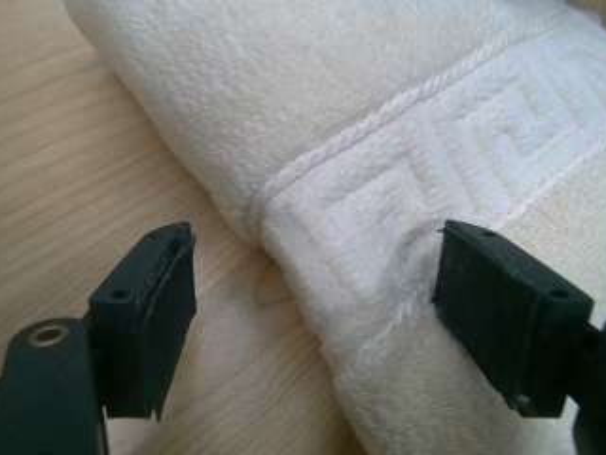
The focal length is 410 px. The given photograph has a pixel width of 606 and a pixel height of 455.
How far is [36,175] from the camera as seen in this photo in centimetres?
13.1

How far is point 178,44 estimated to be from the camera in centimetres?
10.9

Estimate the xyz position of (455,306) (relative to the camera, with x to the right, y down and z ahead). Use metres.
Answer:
(0.033, 0.017, 0.091)

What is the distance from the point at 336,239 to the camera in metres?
0.091

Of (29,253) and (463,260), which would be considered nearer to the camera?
(463,260)

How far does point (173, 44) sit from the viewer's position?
11.0 centimetres

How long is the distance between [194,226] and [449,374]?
8.6 centimetres

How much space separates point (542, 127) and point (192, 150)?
103 millimetres

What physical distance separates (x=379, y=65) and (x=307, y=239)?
0.068 metres

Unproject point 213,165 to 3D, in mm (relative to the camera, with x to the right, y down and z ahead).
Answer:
(-21, -14, 94)

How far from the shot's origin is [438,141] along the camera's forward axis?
10.9 cm

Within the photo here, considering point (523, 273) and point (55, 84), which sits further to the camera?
point (55, 84)

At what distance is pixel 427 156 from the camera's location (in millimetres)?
106

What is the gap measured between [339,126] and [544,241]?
0.058 metres

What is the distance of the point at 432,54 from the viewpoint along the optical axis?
13.5 cm

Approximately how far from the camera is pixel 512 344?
0.075 m

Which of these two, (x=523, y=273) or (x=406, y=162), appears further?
(x=406, y=162)
